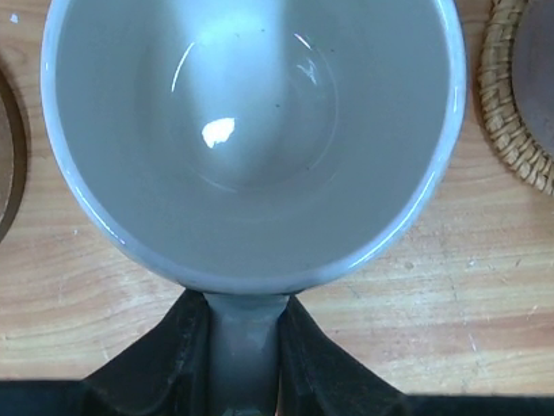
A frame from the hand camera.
The range from the camera to the point at (249, 137) is 0.14 metres.
Measured in 3D, the distance from the point at (519, 350) to the point at (438, 30) is 0.15 metres.
A string stretched from the point at (524, 194) to the point at (331, 54) would measure 0.11 metres.
The vector from the point at (435, 22) to the point at (249, 137) has a length of 0.05 metres.
In this image, the depth of the point at (331, 54) is roughly 0.13 metres.
For the point at (524, 194) versus the point at (435, 22), closer to the camera is the point at (435, 22).
